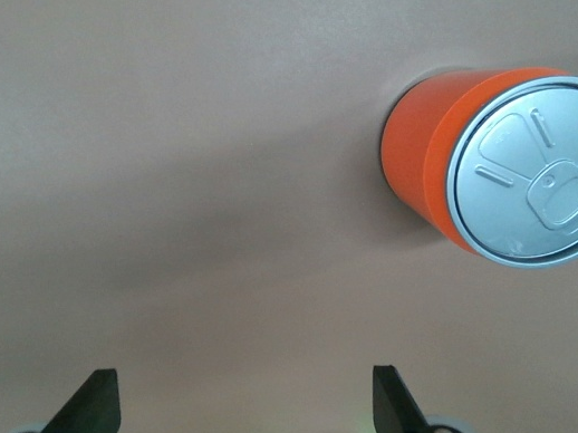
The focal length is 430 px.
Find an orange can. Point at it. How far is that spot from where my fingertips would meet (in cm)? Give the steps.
Where the fingertips would meet: at (246, 373), depth ~ 16.4 cm
Orange can: at (509, 157), depth ~ 35.8 cm
Forward = object depth - fingertip depth = 35.8 - 16.4 = 19.4 cm
Right of the fingertips ~ 20.7 cm
Down from the fingertips ~ -10.8 cm
Total distance = sqrt(forward**2 + right**2 + down**2) = sqrt(19.4**2 + 20.7**2 + (-10.8)**2) = 30.4 cm
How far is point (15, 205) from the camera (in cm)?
58.1
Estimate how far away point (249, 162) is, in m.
0.56
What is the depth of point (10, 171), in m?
0.57
